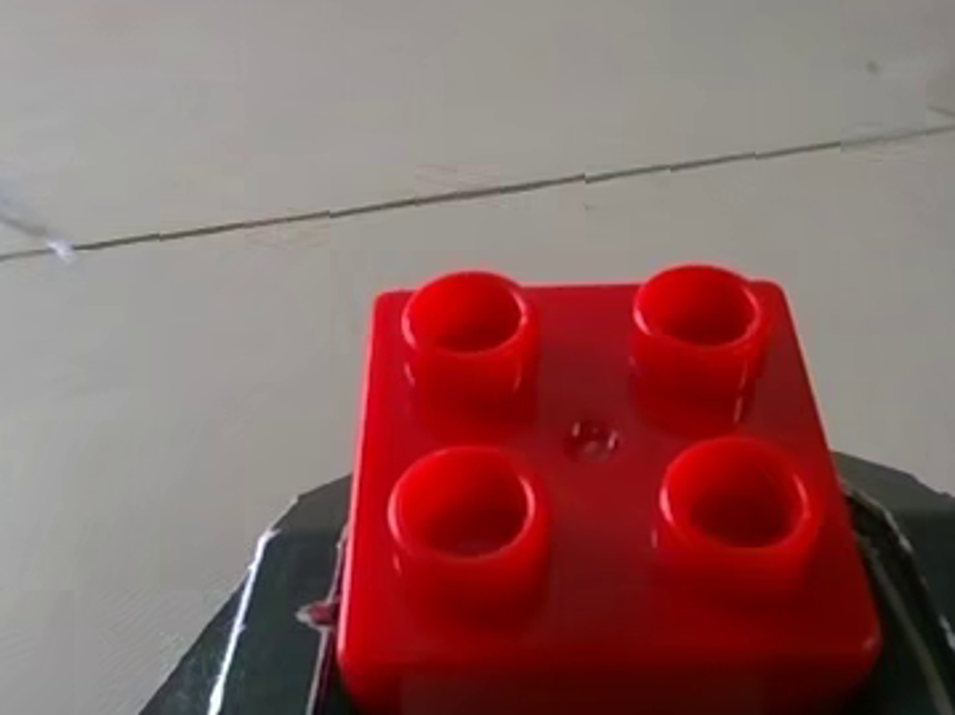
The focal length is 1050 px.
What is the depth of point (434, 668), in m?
0.061
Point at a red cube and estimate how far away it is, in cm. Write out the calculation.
Position in the image: (610, 623)
Edge pixels: (345, 575), (860, 562)
Apparent size = sqrt((860 - 345)**2 + (575 - 562)**2) = 515 px
Physical size ~ 3.2 cm
Depth = focal length * physical size / apparent size = 1050 * 3.2 / 515 = 6.5 cm
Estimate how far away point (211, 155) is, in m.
0.190
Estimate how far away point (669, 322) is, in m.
0.074
